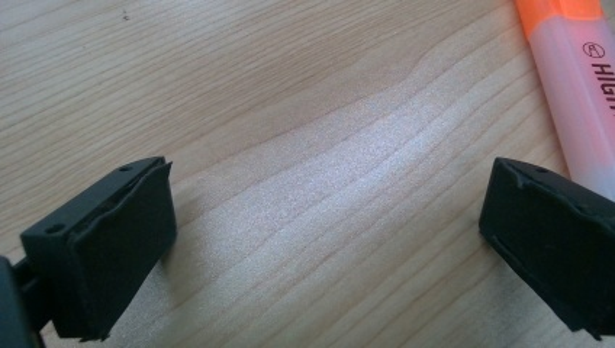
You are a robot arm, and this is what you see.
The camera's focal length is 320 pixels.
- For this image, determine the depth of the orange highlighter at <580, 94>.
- Approximately 102mm
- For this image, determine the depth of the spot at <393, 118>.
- Approximately 112mm
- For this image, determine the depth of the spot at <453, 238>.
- Approximately 96mm
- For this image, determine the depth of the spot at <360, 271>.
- Approximately 92mm
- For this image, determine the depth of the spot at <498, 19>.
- Approximately 132mm
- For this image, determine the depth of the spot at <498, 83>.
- Approximately 119mm
